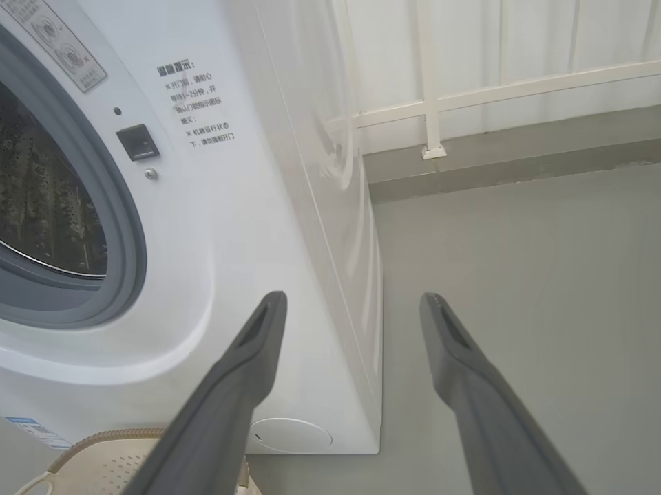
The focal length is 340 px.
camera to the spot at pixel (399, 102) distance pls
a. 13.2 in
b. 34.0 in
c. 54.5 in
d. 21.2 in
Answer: b
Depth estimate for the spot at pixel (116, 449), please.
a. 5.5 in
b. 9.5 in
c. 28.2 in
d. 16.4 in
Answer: d
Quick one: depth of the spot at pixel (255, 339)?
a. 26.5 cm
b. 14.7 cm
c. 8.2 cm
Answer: c
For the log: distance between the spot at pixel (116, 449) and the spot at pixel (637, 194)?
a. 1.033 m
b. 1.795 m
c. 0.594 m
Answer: a
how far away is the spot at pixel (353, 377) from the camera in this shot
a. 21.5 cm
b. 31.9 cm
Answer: b
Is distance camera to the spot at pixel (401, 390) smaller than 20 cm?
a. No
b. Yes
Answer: a
